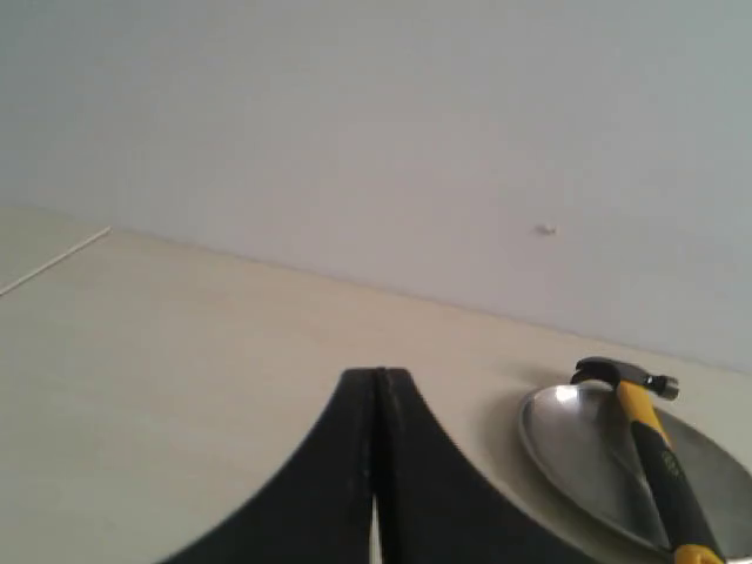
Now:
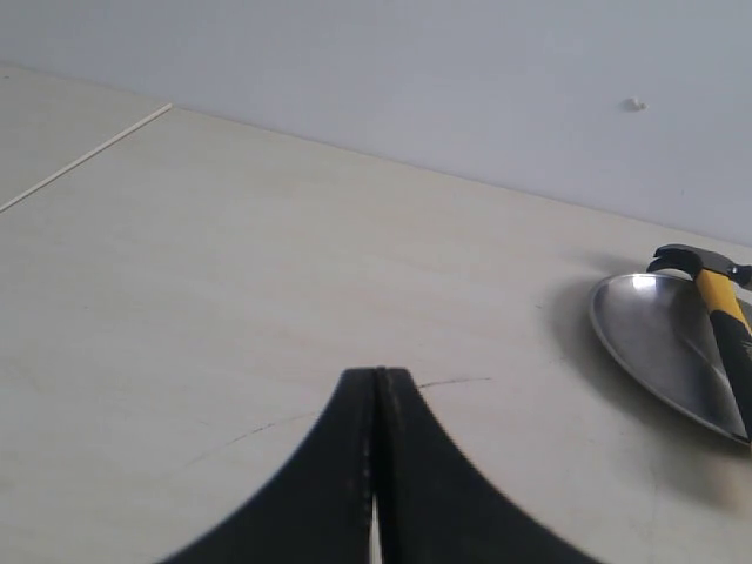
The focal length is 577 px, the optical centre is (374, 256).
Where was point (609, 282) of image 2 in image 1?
[535, 395]
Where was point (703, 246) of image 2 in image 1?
[620, 357]
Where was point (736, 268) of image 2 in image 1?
[651, 378]
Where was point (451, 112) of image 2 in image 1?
[384, 233]
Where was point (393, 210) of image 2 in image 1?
[329, 327]
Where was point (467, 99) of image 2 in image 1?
[397, 222]
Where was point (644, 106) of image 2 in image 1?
[554, 230]
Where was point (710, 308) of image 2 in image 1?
[629, 419]
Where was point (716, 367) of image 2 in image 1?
[639, 478]
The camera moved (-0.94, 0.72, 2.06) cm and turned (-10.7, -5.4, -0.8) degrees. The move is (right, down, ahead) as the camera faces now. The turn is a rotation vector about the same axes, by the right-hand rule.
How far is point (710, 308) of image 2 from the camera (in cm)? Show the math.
Match in image 1: (629, 419)
Lens distortion: small
With the camera's turn undone = (629, 419) rotated by (10.7, 5.4, 0.8) degrees = (685, 316)
Shift in x = 685 − 710 = -25 px
Pixels from centre = 685 − 374 = 311 px
Depth = (focal length × move right − pixels from centre × move ahead) / shift = (577 × (-0.94) − 311 × 2.06) / (-25) = (-542.38 − 640.66) / (-25) = -1183.04 / (-25) = 47.3 cm
